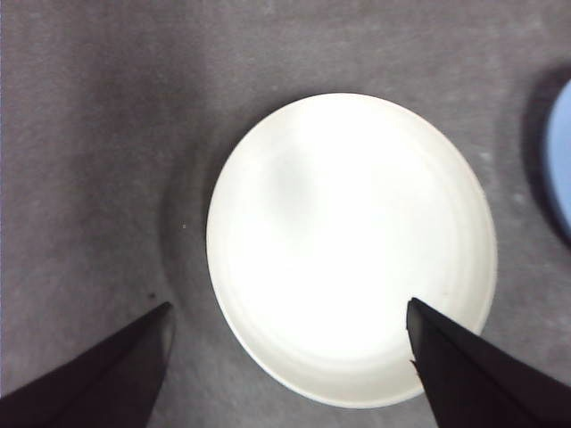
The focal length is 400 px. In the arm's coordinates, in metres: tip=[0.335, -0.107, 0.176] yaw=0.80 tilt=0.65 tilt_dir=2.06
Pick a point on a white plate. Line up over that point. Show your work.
White plate: at (348, 213)
Going straight down, the gripper lands at: (245, 315)
Gap right in the image ≈ 0.074 m
Gap up in the image ≈ 0.072 m
Image right, in the arm's axes = (cos(yaw), sin(yaw)) = (cos(0.80), sin(0.80)) = (0.697, 0.717)
Image up, in the arm's axes = (-sin(yaw), cos(yaw)) = (-0.717, 0.697)
Move = gap right × image right + gap up × image up = 0.074 × (0.697, 0.717) + 0.072 × (-0.717, 0.697) = (0.000, 0.103) m
New position = tip + move = (0.335, -0.107) + (0.000, 0.103) = (0.335, -0.004) m
Length of the move = √(0.000² + 0.103²) = 0.103 m
Lined up to begin with (within 0.02 m)? 0.103 ≥ 0.02, so no
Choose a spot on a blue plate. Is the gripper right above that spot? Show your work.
Blue plate: at (558, 143)
Going straight down, the gripper lands at: (245, 315)
Gap right in the image ≈ 0.252 m
Gap up in the image ≈ 0.136 m
Image right, in the arm's axes = (cos(yaw), sin(yaw)) = (cos(0.80), sin(0.80)) = (0.697, 0.717)
Image up, in the arm's axes = (-sin(yaw), cos(yaw)) = (-0.717, 0.697)
Move = gap right × image right + gap up × image up = 0.252 × (0.697, 0.717) + 0.136 × (-0.717, 0.697) = (0.078, 0.275) m
New position = tip + move = (0.335, -0.107) + (0.078, 0.275) = (0.413, 0.168) m
Length of the move = √(0.078² + 0.275²) = 0.286 m
Lined up (within 0.02 m)? 0.286 ≥ 0.02, so no
